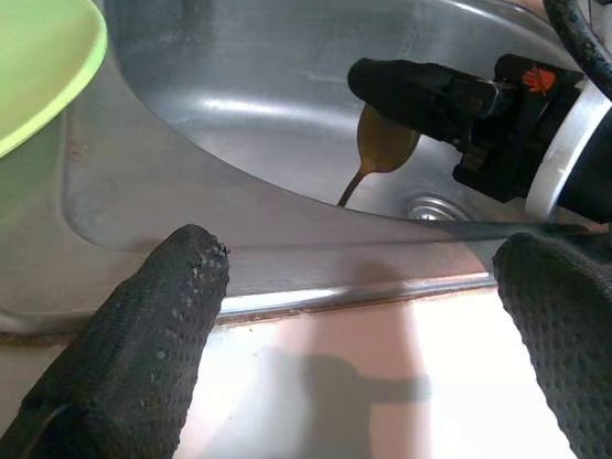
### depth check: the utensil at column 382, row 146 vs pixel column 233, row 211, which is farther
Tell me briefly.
The utensil at column 382, row 146, by depth.

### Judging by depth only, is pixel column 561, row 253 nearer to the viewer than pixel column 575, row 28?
yes

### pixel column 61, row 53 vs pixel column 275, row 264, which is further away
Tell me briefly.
Pixel column 61, row 53 is further.

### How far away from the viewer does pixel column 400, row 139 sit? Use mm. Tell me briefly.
212 mm or so.

